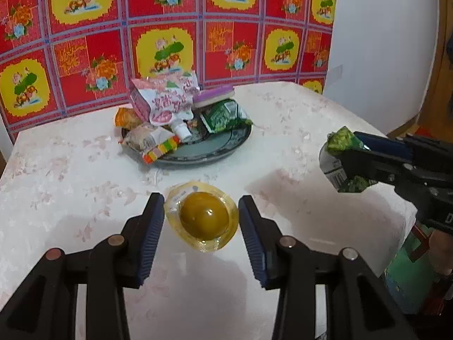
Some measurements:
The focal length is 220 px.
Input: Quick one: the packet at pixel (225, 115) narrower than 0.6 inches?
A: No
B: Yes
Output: A
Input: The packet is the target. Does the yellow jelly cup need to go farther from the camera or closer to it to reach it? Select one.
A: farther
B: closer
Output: A
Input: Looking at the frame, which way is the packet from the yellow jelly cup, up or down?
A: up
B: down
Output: A
